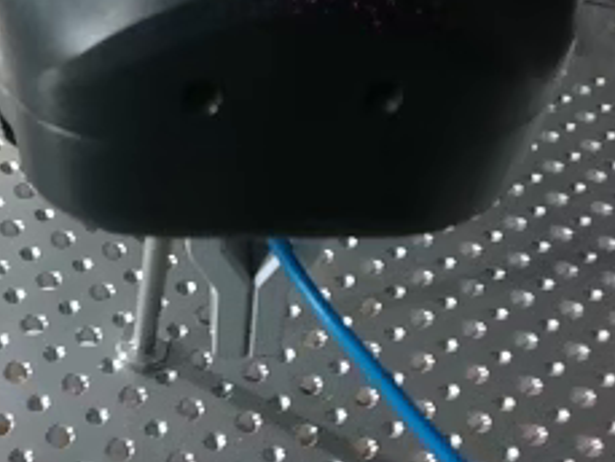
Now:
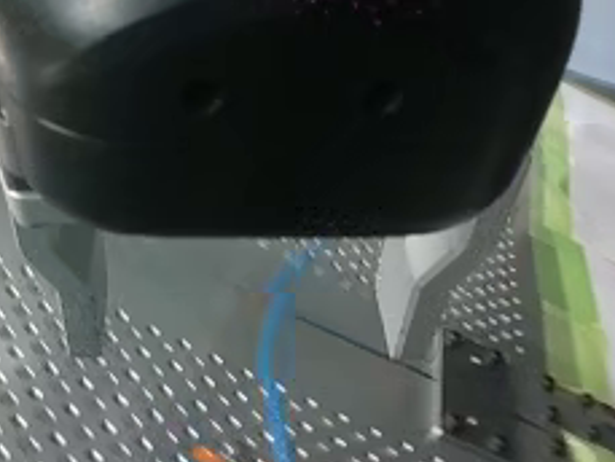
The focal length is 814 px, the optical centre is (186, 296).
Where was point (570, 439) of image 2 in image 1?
out of view
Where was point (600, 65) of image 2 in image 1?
out of view
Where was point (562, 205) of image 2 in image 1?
out of view
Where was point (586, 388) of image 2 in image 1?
out of view
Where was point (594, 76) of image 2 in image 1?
out of view
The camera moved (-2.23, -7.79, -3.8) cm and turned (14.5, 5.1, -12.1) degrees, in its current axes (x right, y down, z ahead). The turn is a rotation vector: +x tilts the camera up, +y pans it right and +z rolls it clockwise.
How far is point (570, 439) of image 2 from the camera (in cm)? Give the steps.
Same point in image 1: out of view, so can't triangulate
Depth by eye ≈ 52.6 cm
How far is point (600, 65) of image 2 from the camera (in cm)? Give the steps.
Same point in image 1: out of view, so can't triangulate
Depth by eye ≈ 109.0 cm
